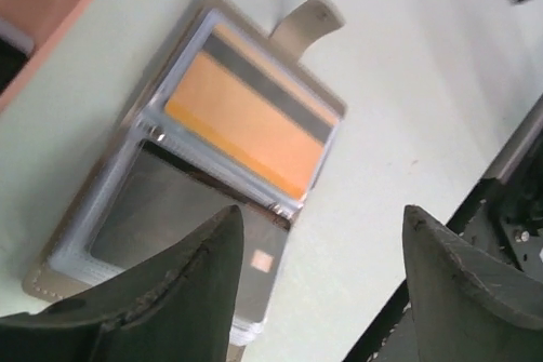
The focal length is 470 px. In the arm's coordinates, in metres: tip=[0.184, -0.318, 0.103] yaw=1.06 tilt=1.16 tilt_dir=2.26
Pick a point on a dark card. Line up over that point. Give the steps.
Dark card: pixel (173, 225)
Going straight down, the gripper lands at: (197, 220)
Error right in the image ≈ -0.017 m
Error up in the image ≈ -0.003 m
Image right, in the arm's axes = (cos(yaw), sin(yaw)) = (cos(1.06), sin(1.06)) = (0.489, 0.872)
Image up, in the arm's axes = (-sin(yaw), cos(yaw)) = (-0.872, 0.489)
Move = error right × image right + error up × image up = -0.017 × (0.489, 0.872) + (-0.003) × (-0.872, 0.489) = (-0.006, -0.016) m
New position = tip + move = (0.184, -0.318) + (-0.006, -0.016) = (0.178, -0.334) m
Distance to move = √((-0.006)² + (-0.016)²) = 0.017 m
Lined up before the move (within 0.02 m)? 0.017 < 0.02, so yes
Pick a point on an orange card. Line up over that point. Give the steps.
Orange card: pixel (246, 125)
Going straight down, the gripper lands at: (197, 220)
Error right in the image ≈ 0.018 m
Error up in the image ≈ 0.046 m
Image right, in the arm's axes = (cos(yaw), sin(yaw)) = (cos(1.06), sin(1.06)) = (0.489, 0.872)
Image up, in the arm's axes = (-sin(yaw), cos(yaw)) = (-0.872, 0.489)
Move = error right × image right + error up × image up = 0.018 × (0.489, 0.872) + 0.046 × (-0.872, 0.489) = (-0.031, 0.038) m
New position = tip + move = (0.184, -0.318) + (-0.031, 0.038) = (0.153, -0.280) m
Distance to move = √((-0.031)² + 0.038²) = 0.049 m
Lined up before the move (within 0.02 m)? 0.049 ≥ 0.02, so no
